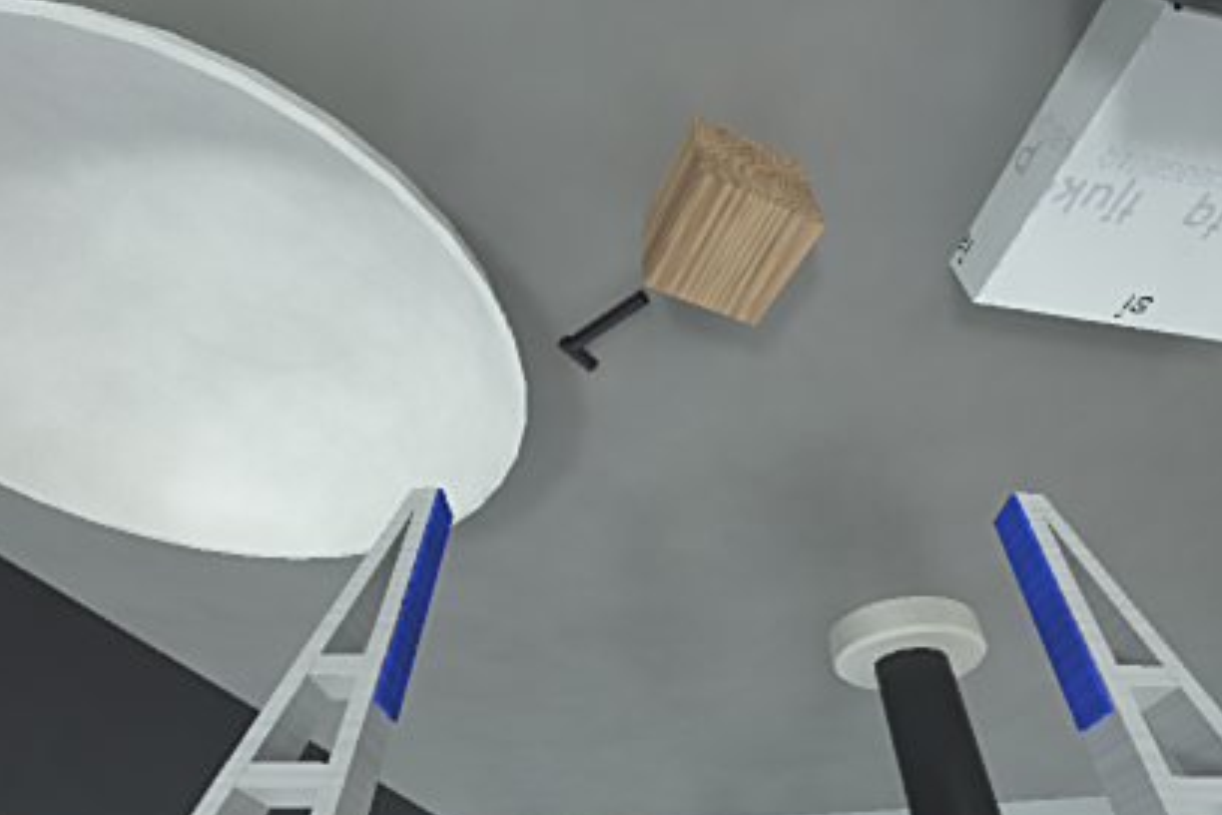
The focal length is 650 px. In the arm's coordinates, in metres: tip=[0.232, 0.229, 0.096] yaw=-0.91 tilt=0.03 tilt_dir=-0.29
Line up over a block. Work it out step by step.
Block: pixel (729, 223)
Spot straight below the gripper: (694, 232)
Error right in the image ~ 0.009 m
Error up in the image ~ 0.003 m
Image right, in the arm's axes = (cos(yaw), sin(yaw)) = (cos(-0.91), sin(-0.91)) = (0.614, -0.790)
Image up, in the arm's axes = (-sin(yaw), cos(yaw)) = (0.790, 0.614)
Move = error right * image right + error up * image up = 0.009 * (0.614, -0.790) + 0.003 * (0.790, 0.614) = (0.008, -0.005) m
New position = tip + move = (0.232, 0.229) + (0.008, -0.005) = (0.240, 0.224) m
Distance to move = sqrt(0.008**2 + (-0.005)**2) = 0.009 m
Lined up to begin with (within 0.02 m)? 0.009 < 0.02, so yes
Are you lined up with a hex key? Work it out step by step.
Hex key: pixel (600, 328)
Spot straight below the gripper: (694, 232)
Error right in the image ~ -0.029 m
Error up in the image ~ -0.056 m
Image right, in the arm's axes = (cos(yaw), sin(yaw)) = (cos(-0.91), sin(-0.91)) = (0.614, -0.790)
Image up, in the arm's axes = (-sin(yaw), cos(yaw)) = (0.790, 0.614)
Move = error right * image right + error up * image up = -0.029 * (0.614, -0.790) + (-0.056) * (0.790, 0.614) = (-0.062, -0.011) m
New position = tip + move = (0.232, 0.229) + (-0.062, -0.011) = (0.170, 0.218) m
Distance to move = sqrt((-0.062)**2 + (-0.011)**2) = 0.063 m
Lined up (within 0.02 m)? 0.063 >= 0.02, so no
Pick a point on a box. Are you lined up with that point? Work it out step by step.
Box: pixel (1202, 172)
Spot straight below the gripper: (694, 232)
Error right in the image ~ 0.136 m
Error up in the image ~ 0.010 m
Image right, in the arm's axes = (cos(yaw), sin(yaw)) = (cos(-0.91), sin(-0.91)) = (0.614, -0.790)
Image up, in the arm's axes = (-sin(yaw), cos(yaw)) = (0.790, 0.614)
Move = error right * image right + error up * image up = 0.136 * (0.614, -0.790) + 0.010 * (0.790, 0.614) = (0.091, -0.101) m
New position = tip + move = (0.232, 0.229) + (0.091, -0.101) = (0.323, 0.128) m
Distance to move = sqrt(0.091**2 + (-0.101)**2) = 0.136 m
Lined up (within 0.02 m)? 0.136 >= 0.02, so no
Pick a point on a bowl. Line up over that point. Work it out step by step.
Bowl: pixel (175, 289)
Spot straight below the gripper: (694, 232)
Error right in the image ~ -0.171 m
Error up in the image ~ -0.039 m
Image right, in the arm's axes = (cos(yaw), sin(yaw)) = (cos(-0.91), sin(-0.91)) = (0.614, -0.790)
Image up, in the arm's axes = (-sin(yaw), cos(yaw)) = (0.790, 0.614)
Move = error right * image right + error up * image up = -0.171 * (0.614, -0.790) + (-0.039) * (0.790, 0.614) = (-0.136, 0.111) m
New position = tip + move = (0.232, 0.229) + (-0.136, 0.111) = (0.096, 0.340) m
Distance to move = sqrt((-0.136)**2 + 0.111**2) = 0.176 m
Lined up to begin with (within 0.02 m)? 0.176 >= 0.02, so no
